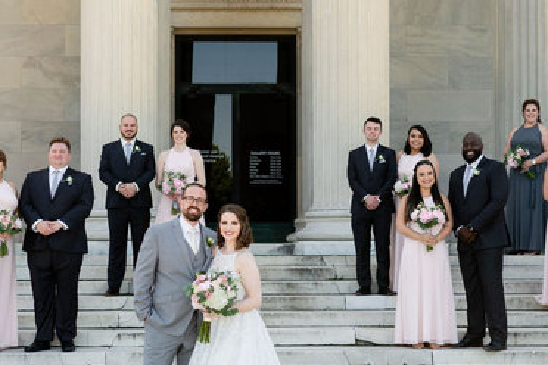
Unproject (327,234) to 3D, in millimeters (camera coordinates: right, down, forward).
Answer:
(821, 801, 16138)

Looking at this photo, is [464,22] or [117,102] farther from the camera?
[464,22]

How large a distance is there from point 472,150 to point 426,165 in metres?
0.59

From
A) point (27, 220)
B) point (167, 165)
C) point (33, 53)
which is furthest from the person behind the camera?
point (33, 53)

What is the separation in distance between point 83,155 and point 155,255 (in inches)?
308

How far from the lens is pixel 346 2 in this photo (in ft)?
54.0

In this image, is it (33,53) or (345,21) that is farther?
(33,53)

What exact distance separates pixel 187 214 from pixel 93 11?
28.2ft

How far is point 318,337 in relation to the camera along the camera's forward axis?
12488 millimetres

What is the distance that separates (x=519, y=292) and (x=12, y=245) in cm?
673

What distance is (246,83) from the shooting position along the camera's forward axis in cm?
2337

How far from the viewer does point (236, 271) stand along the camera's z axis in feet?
28.2

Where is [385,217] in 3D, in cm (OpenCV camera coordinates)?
(148, 46, 1410)

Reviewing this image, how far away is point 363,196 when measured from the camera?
13979 millimetres

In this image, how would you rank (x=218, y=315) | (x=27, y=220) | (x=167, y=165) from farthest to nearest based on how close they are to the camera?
(x=167, y=165)
(x=27, y=220)
(x=218, y=315)

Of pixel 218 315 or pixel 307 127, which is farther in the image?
pixel 307 127

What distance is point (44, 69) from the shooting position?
2268 cm

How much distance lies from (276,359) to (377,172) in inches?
228

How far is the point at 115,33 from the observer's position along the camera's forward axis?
53.9 feet

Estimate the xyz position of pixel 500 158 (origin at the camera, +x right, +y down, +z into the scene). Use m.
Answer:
(4.24, -0.45, 19.85)

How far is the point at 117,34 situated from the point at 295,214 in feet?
25.8

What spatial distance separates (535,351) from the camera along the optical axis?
12.0m

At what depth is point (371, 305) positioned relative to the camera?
1351 centimetres
